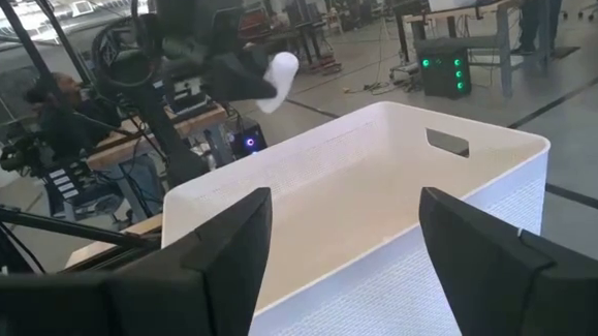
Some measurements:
Q: left/right + up/down from the tool axis to the basket at (351, 282)
I need it in centimeters.
A: 1 cm to the right and 12 cm down, roughly.
Q: Let me know the depth of the basket at (351, 282). I need it in centimeters.
A: 24 cm.
